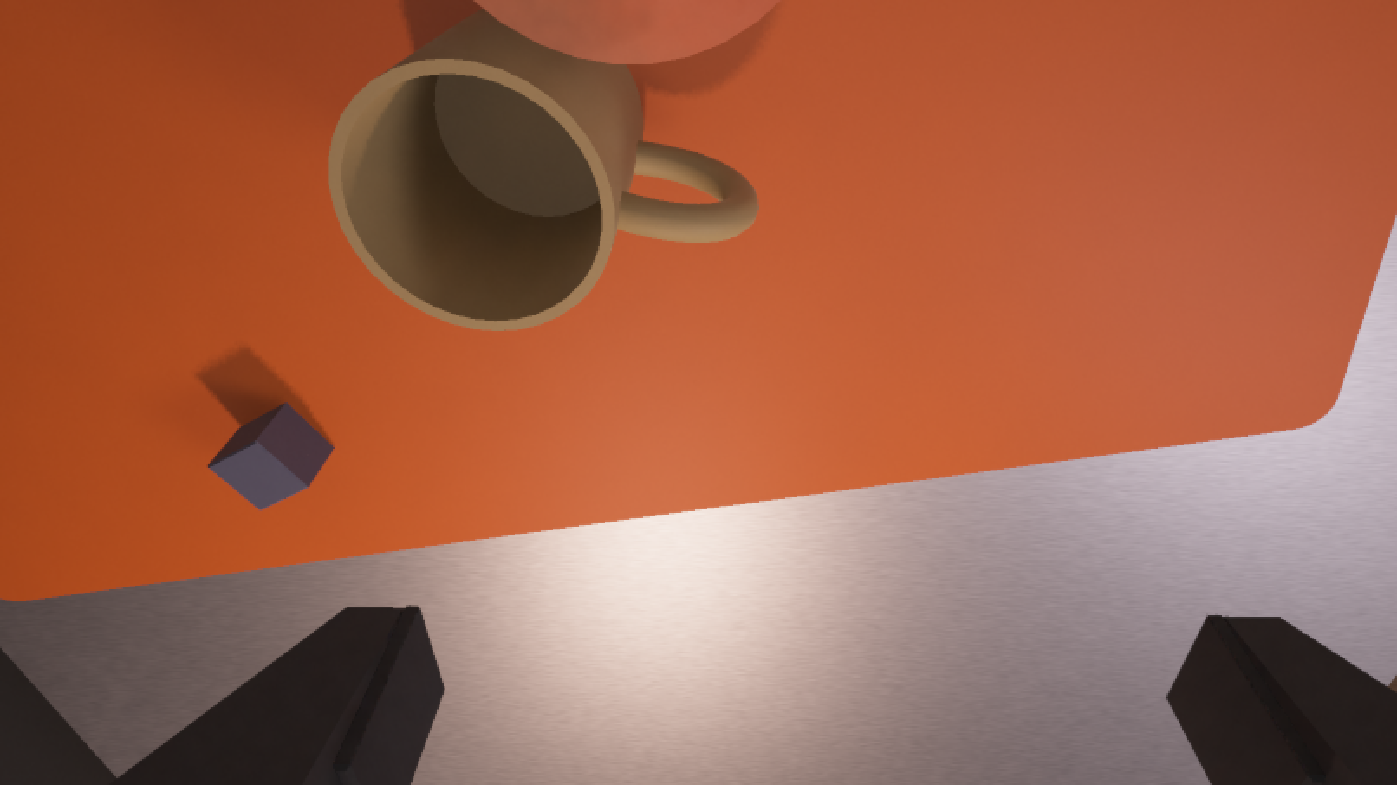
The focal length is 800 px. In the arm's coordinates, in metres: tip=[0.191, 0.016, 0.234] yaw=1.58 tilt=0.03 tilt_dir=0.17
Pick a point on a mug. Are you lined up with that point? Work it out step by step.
Mug: at (508, 177)
Spot straight below the gripper: (764, 155)
Offset right in the picture ~ -0.083 m
Offset up in the picture ~ -0.007 m
Picture right, in the arm's axes = (cos(yaw), sin(yaw)) = (cos(1.58), sin(1.58)) = (-0.009, 1.000)
Picture up, in the arm's axes = (-sin(yaw), cos(yaw)) = (-1.000, -0.009)
Move = offset right * picture right + offset up * picture up = -0.083 * (-0.009, 1.000) + (-0.007) * (-1.000, -0.009) = (0.008, -0.083) m
Goal = tip + move = (0.191, 0.016) + (0.008, -0.083) = (0.199, -0.067) m
Distance to move = sqrt(0.008**2 + (-0.083)**2) = 0.083 m
Lined up (within 0.02 m)? 0.083 >= 0.02, so no
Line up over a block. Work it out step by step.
Block: at (272, 456)
Spot straight below the gripper: (764, 155)
Offset right in the picture ~ -0.182 m
Offset up in the picture ~ -0.106 m
Picture right, in the arm's axes = (cos(yaw), sin(yaw)) = (cos(1.58), sin(1.58)) = (-0.009, 1.000)
Picture up, in the arm's axes = (-sin(yaw), cos(yaw)) = (-1.000, -0.009)
Move = offset right * picture right + offset up * picture up = -0.182 * (-0.009, 1.000) + (-0.106) * (-1.000, -0.009) = (0.108, -0.181) m
Goal = tip + move = (0.191, 0.016) + (0.108, -0.181) = (0.299, -0.165) m
Distance to move = sqrt(0.108**2 + (-0.181)**2) = 0.211 m
Already lined up (within 0.02 m)? 0.211 >= 0.02, so no
